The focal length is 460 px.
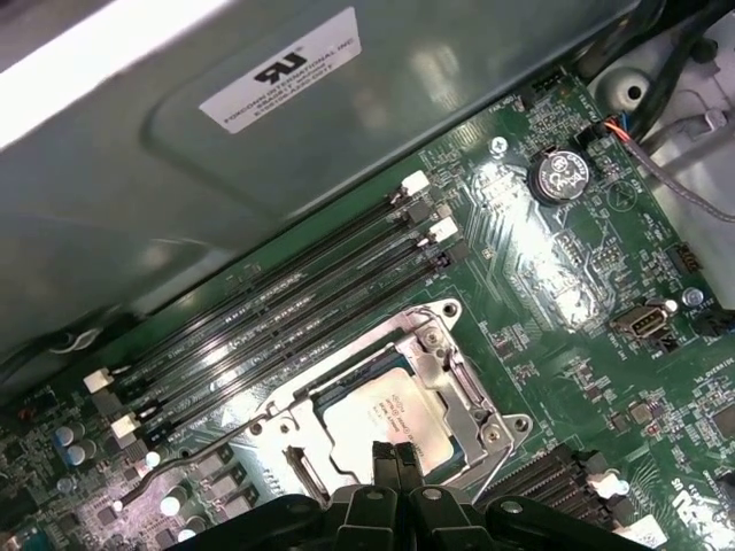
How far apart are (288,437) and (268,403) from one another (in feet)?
0.054

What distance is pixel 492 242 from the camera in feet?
0.614

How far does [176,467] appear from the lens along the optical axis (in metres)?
0.190

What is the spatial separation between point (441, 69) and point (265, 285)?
0.107 m

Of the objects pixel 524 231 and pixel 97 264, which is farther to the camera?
pixel 524 231

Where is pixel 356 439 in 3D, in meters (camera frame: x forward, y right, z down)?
(0.180, -0.005, 0.063)

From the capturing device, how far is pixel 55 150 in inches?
2.52

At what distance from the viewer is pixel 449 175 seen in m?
0.187

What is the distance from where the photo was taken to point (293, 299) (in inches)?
7.36

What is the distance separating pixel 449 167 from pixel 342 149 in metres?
0.062

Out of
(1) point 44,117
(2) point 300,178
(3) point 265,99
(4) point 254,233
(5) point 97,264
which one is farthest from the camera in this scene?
(4) point 254,233

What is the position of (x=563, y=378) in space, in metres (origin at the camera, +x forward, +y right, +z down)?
(0.186, 0.081, 0.040)

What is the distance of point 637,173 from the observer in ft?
0.611

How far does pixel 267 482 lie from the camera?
189 mm

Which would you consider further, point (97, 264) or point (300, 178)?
point (300, 178)

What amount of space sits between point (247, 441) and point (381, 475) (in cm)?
8.1

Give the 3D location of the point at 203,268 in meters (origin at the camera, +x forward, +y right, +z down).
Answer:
(0.180, -0.065, -0.005)

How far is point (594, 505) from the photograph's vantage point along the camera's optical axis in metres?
0.175

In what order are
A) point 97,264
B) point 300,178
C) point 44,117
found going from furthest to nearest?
point 300,178 → point 97,264 → point 44,117

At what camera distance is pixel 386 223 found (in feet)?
0.612

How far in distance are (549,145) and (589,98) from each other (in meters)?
0.029

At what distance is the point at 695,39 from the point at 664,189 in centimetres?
6.7

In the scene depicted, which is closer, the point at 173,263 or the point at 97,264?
the point at 97,264
